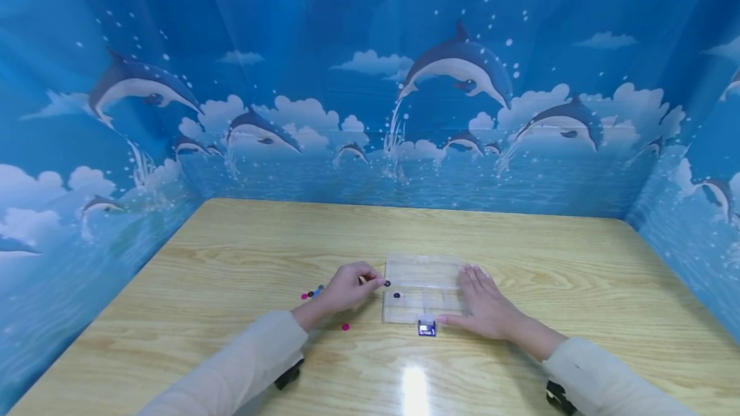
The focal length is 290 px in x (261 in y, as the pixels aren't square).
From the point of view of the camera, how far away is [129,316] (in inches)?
19.14

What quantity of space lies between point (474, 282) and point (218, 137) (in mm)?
597

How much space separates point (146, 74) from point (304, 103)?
276 mm

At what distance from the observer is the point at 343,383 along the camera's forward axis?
40.3 cm

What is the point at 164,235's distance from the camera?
2.034ft

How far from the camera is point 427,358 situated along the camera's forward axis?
1.390 feet

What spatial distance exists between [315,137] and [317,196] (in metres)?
0.174

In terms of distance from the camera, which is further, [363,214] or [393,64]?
[363,214]

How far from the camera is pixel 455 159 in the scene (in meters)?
0.600

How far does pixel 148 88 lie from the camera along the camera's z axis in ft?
1.746

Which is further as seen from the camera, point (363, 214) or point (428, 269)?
point (363, 214)

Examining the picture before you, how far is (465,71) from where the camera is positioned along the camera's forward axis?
0.484 m

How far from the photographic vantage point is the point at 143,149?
521mm

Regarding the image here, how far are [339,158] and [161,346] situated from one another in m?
0.463

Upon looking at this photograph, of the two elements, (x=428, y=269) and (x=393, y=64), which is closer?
(x=393, y=64)

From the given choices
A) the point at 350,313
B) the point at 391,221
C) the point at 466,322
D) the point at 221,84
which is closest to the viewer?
the point at 466,322

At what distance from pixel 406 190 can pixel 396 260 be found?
0.186 meters

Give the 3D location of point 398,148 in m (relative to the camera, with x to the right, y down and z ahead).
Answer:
(0.057, -0.133, 0.587)

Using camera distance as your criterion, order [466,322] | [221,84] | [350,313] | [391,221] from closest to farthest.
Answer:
[466,322], [350,313], [221,84], [391,221]

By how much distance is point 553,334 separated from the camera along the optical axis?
36.0cm

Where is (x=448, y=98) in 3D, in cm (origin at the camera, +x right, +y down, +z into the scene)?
(14.0, -21.6, 51.6)

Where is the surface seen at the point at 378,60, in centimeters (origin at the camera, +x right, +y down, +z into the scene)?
(1.4, -26.9, 47.7)

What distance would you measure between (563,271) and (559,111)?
32.6 centimetres
